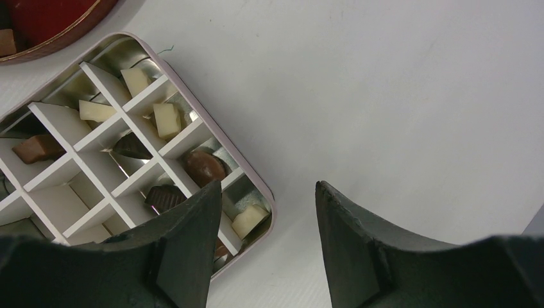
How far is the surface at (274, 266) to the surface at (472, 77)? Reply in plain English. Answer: In the real scene, the surface at (274, 266) and the surface at (472, 77) are separated by 25 centimeters, point to point.
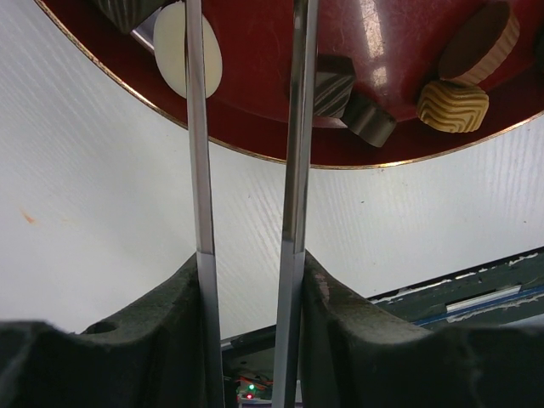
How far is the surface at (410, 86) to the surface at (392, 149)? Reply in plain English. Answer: In the real scene, the surface at (410, 86) and the surface at (392, 149) are separated by 3 centimeters, point to point.
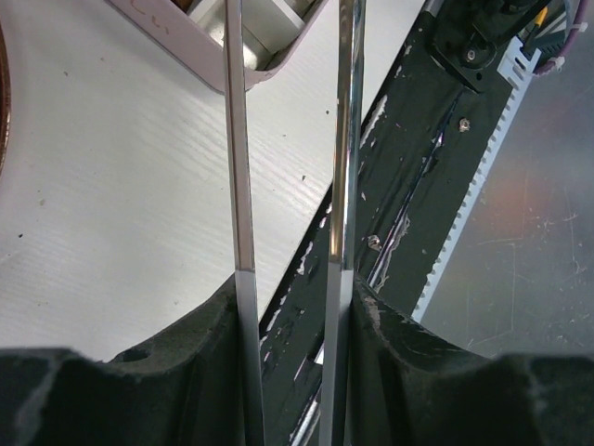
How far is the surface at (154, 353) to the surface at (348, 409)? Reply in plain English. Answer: In the real scene, the surface at (154, 353) and the surface at (348, 409) are separated by 6 centimeters, point to point.
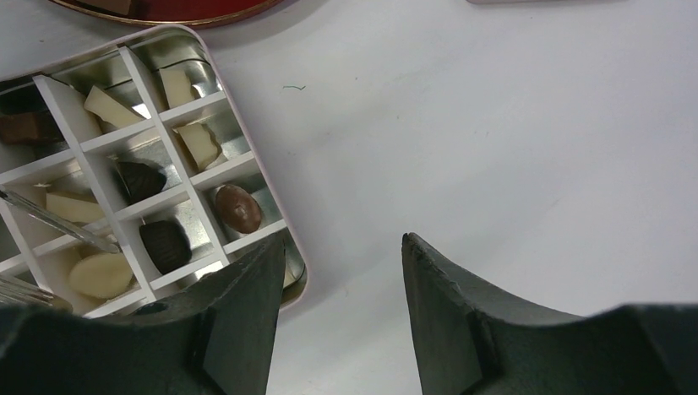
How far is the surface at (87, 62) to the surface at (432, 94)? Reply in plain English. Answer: In the real scene, the surface at (87, 62) and the surface at (432, 94) are separated by 24 centimeters, point to point.
